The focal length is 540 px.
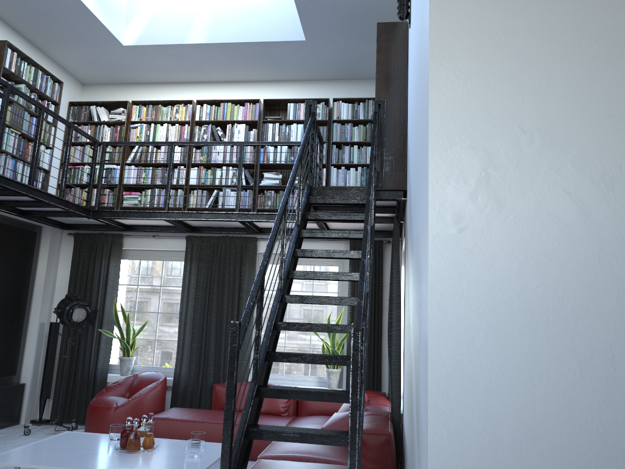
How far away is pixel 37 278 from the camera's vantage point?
6.91 m

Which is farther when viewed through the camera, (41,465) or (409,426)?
(41,465)

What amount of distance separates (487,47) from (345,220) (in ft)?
8.02

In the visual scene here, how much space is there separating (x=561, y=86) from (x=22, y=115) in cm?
578

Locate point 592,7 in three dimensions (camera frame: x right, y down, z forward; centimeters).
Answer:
(110, -80, 212)

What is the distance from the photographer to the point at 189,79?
737 centimetres

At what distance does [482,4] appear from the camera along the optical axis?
2.18 m

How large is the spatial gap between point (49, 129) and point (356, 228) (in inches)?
153

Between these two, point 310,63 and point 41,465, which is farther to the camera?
point 310,63

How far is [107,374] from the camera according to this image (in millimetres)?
6742

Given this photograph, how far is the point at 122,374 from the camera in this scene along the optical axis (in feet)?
22.0

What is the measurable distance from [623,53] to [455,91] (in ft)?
2.10

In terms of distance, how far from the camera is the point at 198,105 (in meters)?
7.08

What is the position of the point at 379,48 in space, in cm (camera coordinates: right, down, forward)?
(62, -152, 502)

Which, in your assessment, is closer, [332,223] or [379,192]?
[379,192]

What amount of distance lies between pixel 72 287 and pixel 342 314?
11.5 feet

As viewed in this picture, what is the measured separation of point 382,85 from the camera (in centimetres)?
494

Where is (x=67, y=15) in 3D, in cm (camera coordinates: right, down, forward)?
(-268, -216, 591)

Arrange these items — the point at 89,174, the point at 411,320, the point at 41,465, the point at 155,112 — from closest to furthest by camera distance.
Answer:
the point at 411,320 < the point at 41,465 < the point at 89,174 < the point at 155,112

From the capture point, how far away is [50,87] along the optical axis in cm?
653

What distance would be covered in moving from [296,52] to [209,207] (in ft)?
7.16

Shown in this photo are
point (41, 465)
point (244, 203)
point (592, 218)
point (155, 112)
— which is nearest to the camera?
point (592, 218)

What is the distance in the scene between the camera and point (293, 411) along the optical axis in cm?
606
